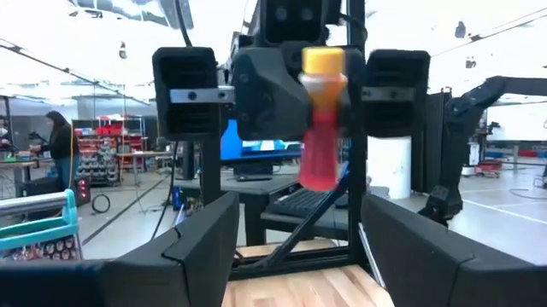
<question>To line the hand up with the small bottle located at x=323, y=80, how far left or right, and how far up or down?</question>
<answer>0.009 m right, 0.046 m up</answer>
<question>Give me the depth of the small bottle.</question>
<answer>0.114 m</answer>
